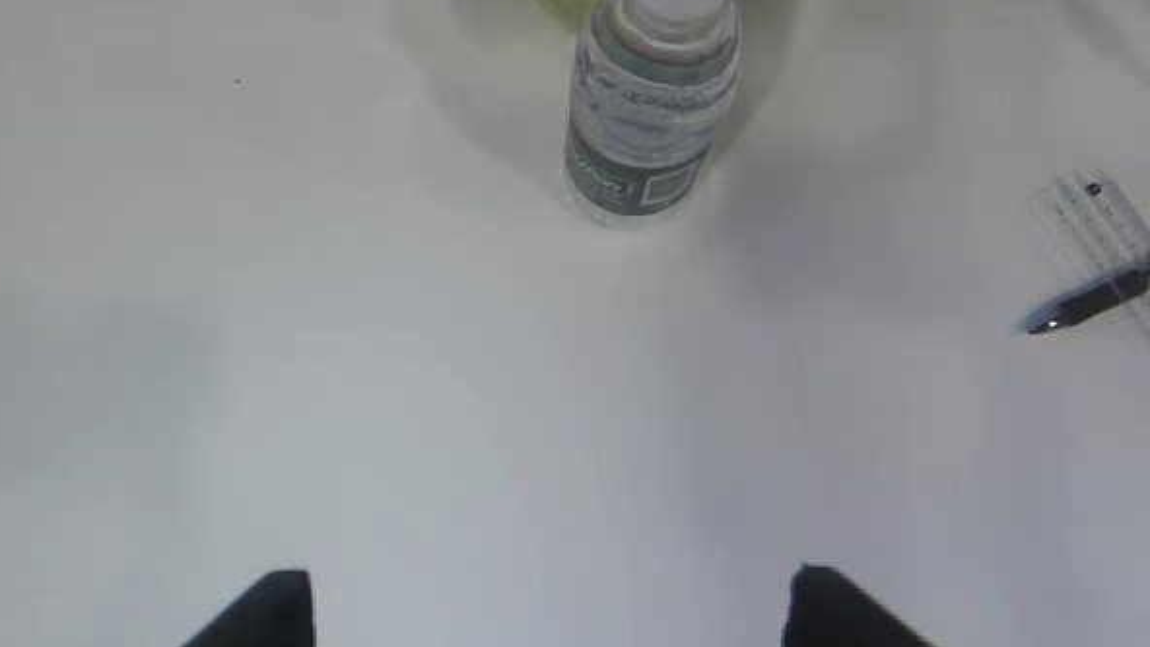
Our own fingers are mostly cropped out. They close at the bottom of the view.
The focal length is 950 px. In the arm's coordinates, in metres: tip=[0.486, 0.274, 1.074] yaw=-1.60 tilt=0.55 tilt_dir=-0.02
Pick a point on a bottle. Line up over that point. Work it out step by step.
Bottle: at (655, 72)
Where the gripper would land: (541, 583)
Gap right in the picture ≈ 0.035 m
Gap up in the picture ≈ 0.168 m
Picture right, in the arm's axes = (cos(yaw), sin(yaw)) = (cos(-1.60), sin(-1.60)) = (-0.029, -1.000)
Picture up, in the arm's axes = (-sin(yaw), cos(yaw)) = (1.000, -0.029)
Move = gap right × picture right + gap up × picture up = 0.035 × (-0.029, -1.000) + 0.168 × (1.000, -0.029) = (0.167, -0.040) m
Target = tip + move = (0.486, 0.274) + (0.167, -0.040) = (0.653, 0.234) m
Length of the move = √(0.167² + (-0.040)²) = 0.172 m
Already lined up (within 0.02 m)? 0.172 ≥ 0.02, so no
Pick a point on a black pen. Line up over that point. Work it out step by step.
Black pen: at (1121, 286)
Where the gripper would land: (541, 583)
Gap right in the picture ≈ 0.258 m
Gap up in the picture ≈ 0.136 m
Picture right, in the arm's axes = (cos(yaw), sin(yaw)) = (cos(-1.60), sin(-1.60)) = (-0.029, -1.000)
Picture up, in the arm's axes = (-sin(yaw), cos(yaw)) = (1.000, -0.029)
Move = gap right × picture right + gap up × picture up = 0.258 × (-0.029, -1.000) + 0.136 × (1.000, -0.029) = (0.129, -0.262) m
Target = tip + move = (0.486, 0.274) + (0.129, -0.262) = (0.615, 0.012) m
Length of the move = √(0.129² + (-0.262)²) = 0.292 m
Already lined up (within 0.02 m)? 0.292 ≥ 0.02, so no
